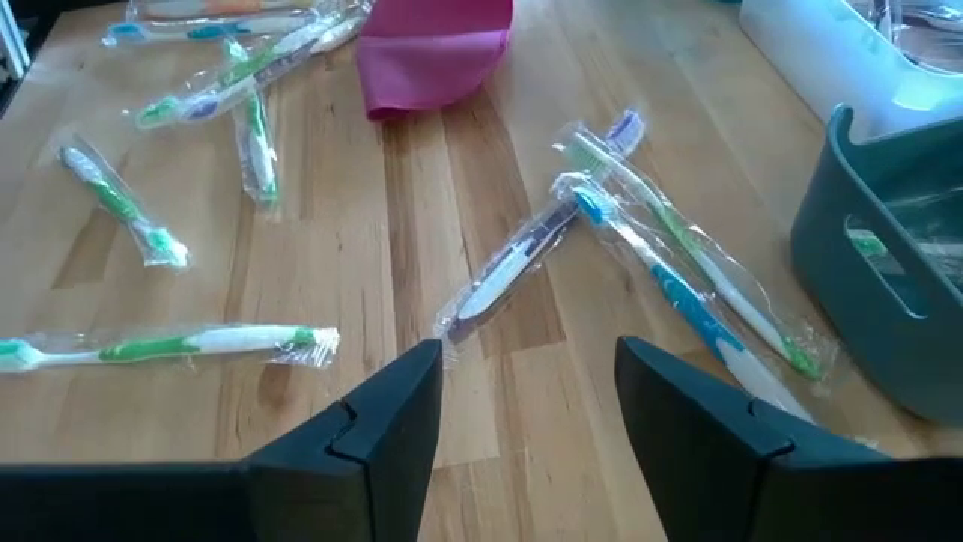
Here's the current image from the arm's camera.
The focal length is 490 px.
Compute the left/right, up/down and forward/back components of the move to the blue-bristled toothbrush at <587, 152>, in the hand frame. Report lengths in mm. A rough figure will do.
Right by 48 millimetres, up by 18 millimetres and forward by 208 millimetres
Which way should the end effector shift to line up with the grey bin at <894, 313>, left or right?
Right
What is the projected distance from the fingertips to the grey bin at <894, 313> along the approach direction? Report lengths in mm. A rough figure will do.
78 millimetres
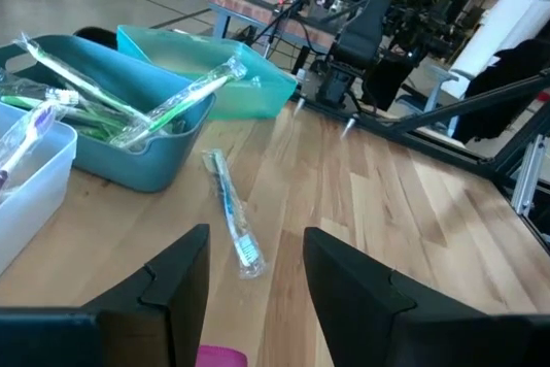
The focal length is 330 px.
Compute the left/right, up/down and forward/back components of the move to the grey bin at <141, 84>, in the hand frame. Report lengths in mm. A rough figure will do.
Left by 115 millimetres, up by 36 millimetres and forward by 322 millimetres
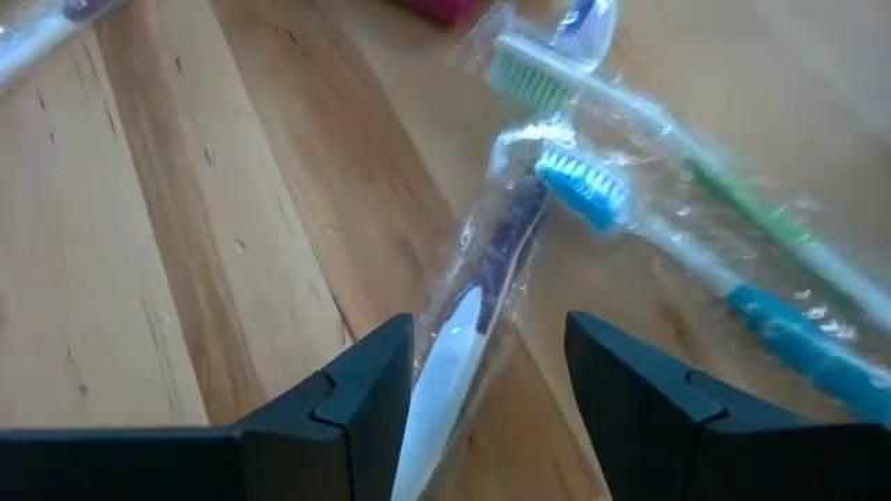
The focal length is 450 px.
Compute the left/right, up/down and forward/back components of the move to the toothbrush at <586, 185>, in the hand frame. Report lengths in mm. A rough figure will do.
Right by 26 millimetres, up by 29 millimetres and forward by 26 millimetres
